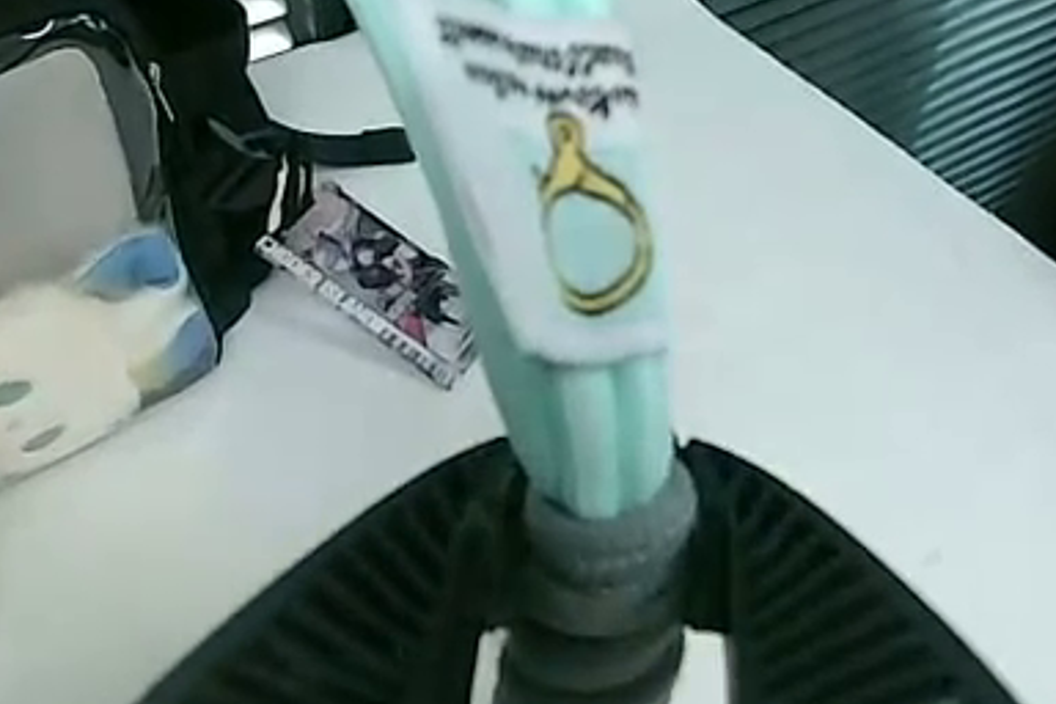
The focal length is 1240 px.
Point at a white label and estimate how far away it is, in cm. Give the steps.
Pixel: (534, 97)
Opposite edges: (515, 18), (568, 360)
Size in pixels = sqrt((568 - 515)^2 + (360 - 18)^2) = 346 px
True size: about 3.1 cm
Depth = focal length * true size / size in pixels = 1240 * 3.1 / 346 = 11.1 cm
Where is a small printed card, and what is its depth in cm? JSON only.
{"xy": [339, 248], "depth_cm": 51.9}
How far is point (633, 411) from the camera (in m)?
0.12
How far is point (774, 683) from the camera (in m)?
0.10
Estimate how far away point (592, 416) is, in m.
0.12
